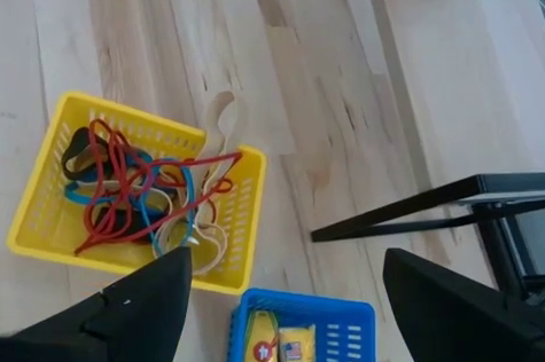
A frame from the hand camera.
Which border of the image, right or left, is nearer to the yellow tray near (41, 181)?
left
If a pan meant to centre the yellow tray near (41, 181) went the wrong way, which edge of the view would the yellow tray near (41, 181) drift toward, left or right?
left
